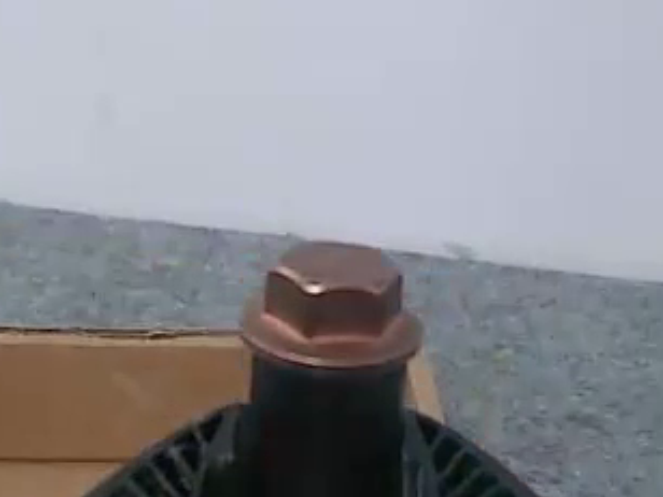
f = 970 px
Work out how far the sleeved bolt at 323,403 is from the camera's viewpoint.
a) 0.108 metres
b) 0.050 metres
a
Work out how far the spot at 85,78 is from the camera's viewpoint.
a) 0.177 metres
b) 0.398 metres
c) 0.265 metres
b
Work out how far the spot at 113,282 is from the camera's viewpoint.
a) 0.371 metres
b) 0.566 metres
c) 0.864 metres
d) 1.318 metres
a
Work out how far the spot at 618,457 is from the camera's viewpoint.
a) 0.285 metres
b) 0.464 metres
a
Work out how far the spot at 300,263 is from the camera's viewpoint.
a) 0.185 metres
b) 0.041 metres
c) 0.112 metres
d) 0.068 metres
c
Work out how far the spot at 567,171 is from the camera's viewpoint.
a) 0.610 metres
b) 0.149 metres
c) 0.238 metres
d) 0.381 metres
d
